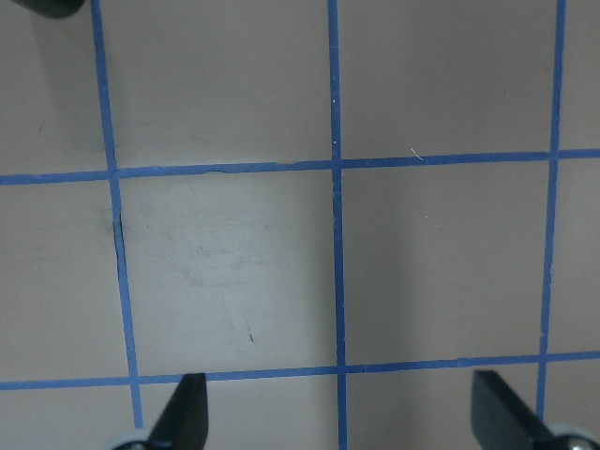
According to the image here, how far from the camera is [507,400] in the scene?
0.12 meters

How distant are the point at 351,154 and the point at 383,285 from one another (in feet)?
0.51

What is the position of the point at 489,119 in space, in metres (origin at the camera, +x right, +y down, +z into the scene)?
(0.202, -0.114, 0.471)

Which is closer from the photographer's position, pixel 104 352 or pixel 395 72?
pixel 395 72

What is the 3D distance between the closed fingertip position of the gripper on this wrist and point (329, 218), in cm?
32.9

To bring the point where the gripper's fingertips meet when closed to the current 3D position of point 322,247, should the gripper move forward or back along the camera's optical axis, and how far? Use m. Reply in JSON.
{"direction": "forward", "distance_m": 0.327}

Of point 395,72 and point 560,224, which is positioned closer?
point 395,72

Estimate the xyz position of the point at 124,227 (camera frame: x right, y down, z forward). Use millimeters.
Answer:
(-198, 4, 476)

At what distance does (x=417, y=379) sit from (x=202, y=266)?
285 millimetres

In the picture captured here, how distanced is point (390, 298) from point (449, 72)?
256 mm

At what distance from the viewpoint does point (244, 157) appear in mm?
469

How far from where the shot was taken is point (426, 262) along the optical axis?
1.621ft

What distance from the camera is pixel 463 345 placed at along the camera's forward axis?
1.677ft

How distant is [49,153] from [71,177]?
0.03m

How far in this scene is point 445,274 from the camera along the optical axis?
49.7cm

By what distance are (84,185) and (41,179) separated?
0.05 m

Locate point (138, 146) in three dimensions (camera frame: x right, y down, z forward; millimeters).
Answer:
(-177, -83, 463)

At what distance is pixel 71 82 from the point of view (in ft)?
1.48

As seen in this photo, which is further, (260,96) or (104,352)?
(104,352)

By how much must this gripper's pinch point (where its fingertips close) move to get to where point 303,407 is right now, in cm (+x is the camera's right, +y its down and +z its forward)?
(-1.3, 16.0, 35.6)

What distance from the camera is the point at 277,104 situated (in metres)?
0.46

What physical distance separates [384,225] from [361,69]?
0.557ft

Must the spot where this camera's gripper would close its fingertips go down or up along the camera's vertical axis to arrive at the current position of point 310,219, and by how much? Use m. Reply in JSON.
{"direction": "up", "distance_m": 0.063}

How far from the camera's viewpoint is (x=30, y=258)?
47.8 cm

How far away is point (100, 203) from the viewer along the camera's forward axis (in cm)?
47.1
